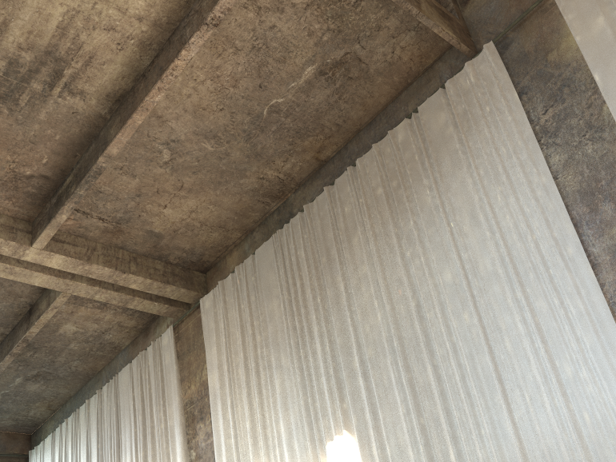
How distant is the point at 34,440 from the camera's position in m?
19.8

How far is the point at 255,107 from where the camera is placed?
11542 millimetres

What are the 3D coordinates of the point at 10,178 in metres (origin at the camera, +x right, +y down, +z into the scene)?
(-4.87, -0.84, 11.97)

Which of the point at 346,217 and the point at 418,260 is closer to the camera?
the point at 418,260

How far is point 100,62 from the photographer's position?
10446mm

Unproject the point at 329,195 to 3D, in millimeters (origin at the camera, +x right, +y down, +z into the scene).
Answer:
(366, -598, 12152)

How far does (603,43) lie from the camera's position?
878cm

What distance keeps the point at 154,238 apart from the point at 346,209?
418 centimetres

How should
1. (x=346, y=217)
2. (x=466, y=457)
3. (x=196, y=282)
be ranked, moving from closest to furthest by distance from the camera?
(x=466, y=457) → (x=346, y=217) → (x=196, y=282)

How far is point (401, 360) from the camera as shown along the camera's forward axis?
31.7 feet

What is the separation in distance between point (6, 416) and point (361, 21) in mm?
14641

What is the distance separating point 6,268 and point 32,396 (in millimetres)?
6594

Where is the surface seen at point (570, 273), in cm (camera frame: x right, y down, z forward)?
(309, 50, 812)

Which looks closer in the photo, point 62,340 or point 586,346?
point 586,346

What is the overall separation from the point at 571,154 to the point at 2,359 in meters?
12.6

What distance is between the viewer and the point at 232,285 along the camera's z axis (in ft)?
45.1

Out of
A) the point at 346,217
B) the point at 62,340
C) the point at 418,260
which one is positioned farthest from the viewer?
the point at 62,340

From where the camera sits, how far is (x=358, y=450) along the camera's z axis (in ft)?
32.2

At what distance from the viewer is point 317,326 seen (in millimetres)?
11370

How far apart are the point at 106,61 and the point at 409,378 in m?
6.19

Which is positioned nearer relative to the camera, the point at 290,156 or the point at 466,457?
the point at 466,457

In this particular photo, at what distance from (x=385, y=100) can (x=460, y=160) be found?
2.29 metres

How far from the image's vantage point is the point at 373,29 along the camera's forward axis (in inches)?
421
